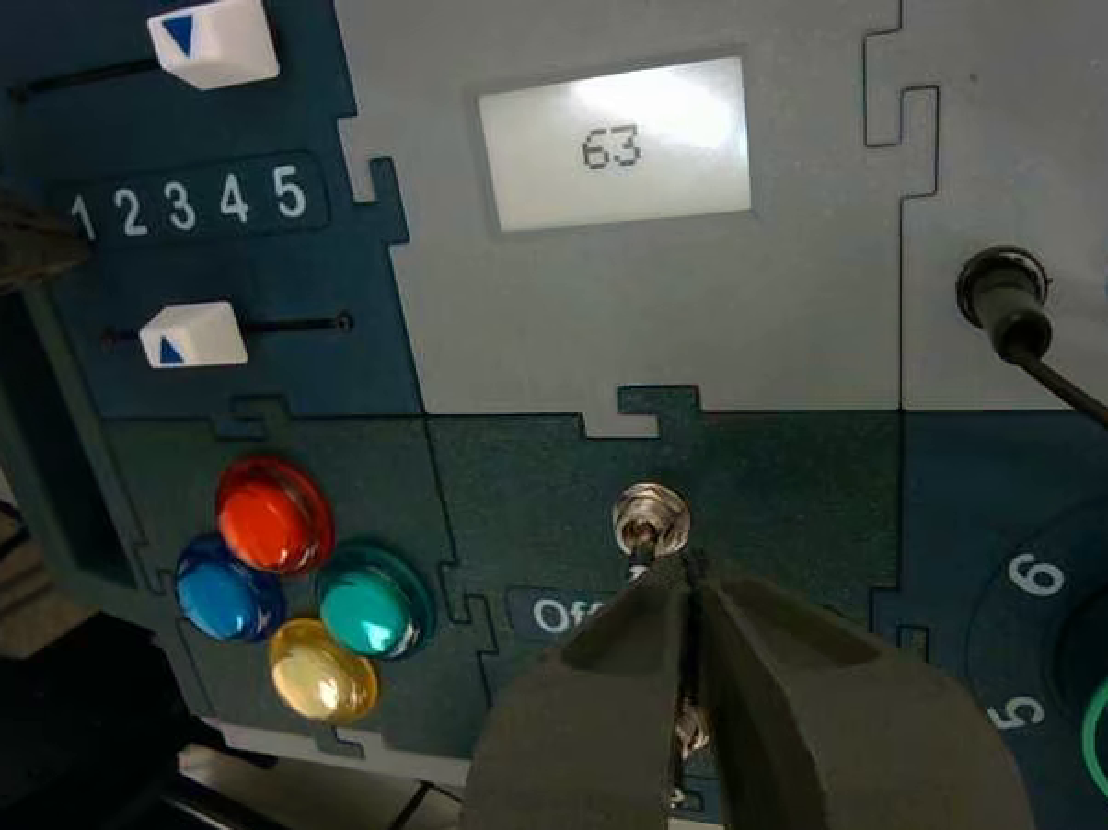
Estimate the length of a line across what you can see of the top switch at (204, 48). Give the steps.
True size: about 2.0 cm
Endpoints: (159, 59), (270, 33)
Size in pixels = sqrt((270 - 159)^2 + (59 - 33)^2) = 114 px
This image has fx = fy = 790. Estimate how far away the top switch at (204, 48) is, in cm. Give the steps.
Depth = focal length * true size / size in pixels = 790 * 2.0 / 114 = 13.9 cm
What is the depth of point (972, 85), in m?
0.120
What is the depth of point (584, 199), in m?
0.146
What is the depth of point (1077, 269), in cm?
12.5
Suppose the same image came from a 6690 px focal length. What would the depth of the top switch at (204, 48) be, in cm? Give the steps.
Depth = focal length * true size / size in pixels = 6690 * 2.0 / 114 = 117.4 cm
